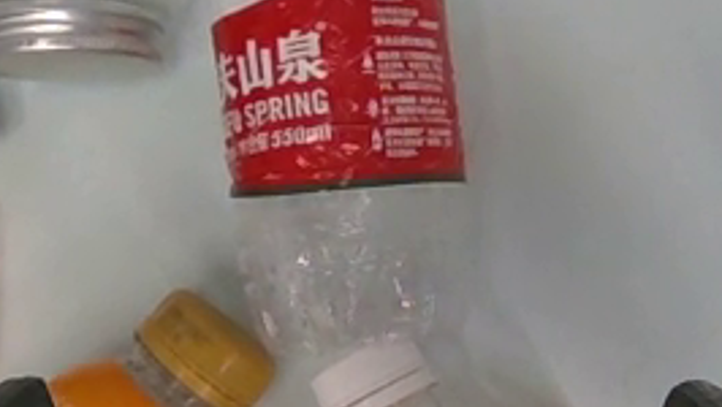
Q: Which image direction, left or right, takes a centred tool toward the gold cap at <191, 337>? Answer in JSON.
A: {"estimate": "left"}
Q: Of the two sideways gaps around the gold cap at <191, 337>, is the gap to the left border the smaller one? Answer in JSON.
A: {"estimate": "yes"}
